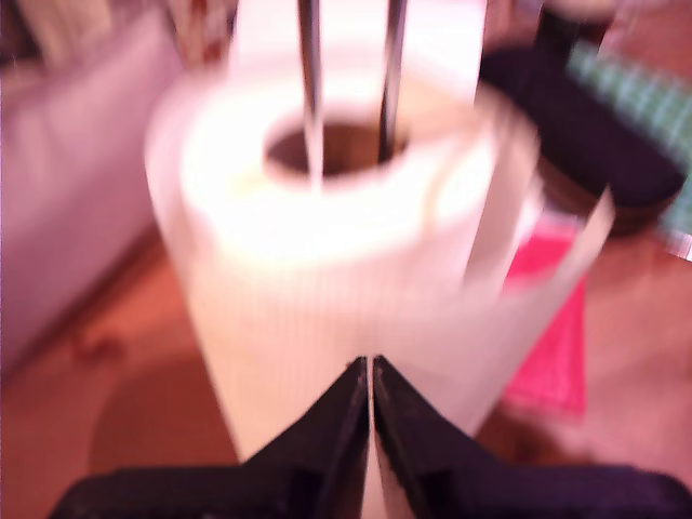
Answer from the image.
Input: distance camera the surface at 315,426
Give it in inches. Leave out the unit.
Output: 3.7
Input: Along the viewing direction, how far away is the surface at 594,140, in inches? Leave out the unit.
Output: 16.2
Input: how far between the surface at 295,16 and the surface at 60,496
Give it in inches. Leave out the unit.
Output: 16.0
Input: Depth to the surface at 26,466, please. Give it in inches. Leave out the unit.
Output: 11.7
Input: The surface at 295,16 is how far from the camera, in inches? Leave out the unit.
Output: 17.3
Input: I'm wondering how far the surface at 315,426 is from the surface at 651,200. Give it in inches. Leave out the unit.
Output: 15.4
